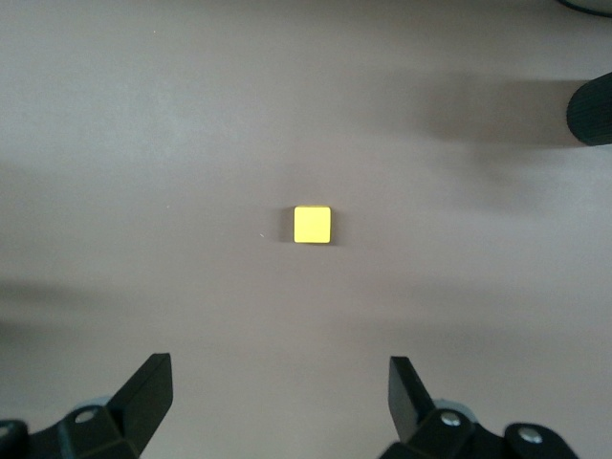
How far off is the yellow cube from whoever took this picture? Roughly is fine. 0.52m
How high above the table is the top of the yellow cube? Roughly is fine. 0.05m
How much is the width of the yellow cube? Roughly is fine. 0.05m
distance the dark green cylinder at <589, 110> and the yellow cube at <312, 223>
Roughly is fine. 0.40m
